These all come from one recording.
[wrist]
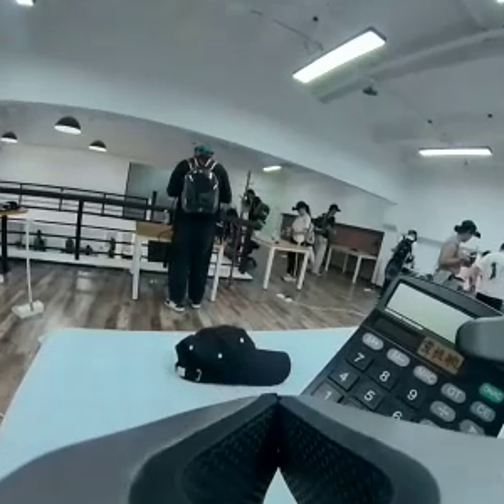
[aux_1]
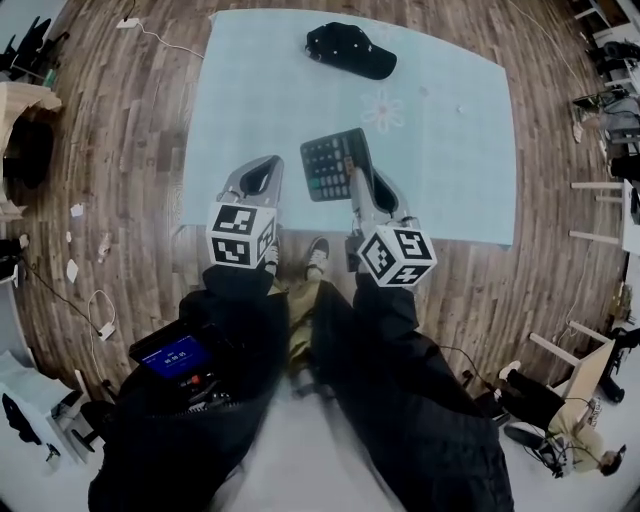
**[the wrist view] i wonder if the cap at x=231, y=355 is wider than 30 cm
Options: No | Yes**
No

